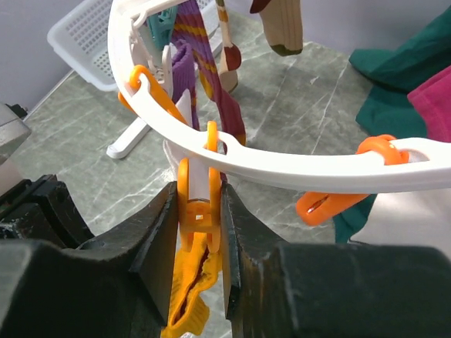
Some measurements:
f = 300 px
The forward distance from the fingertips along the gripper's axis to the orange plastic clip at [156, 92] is 48mm.
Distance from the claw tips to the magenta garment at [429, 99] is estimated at 342mm.
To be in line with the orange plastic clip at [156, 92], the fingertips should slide 24mm to the left.
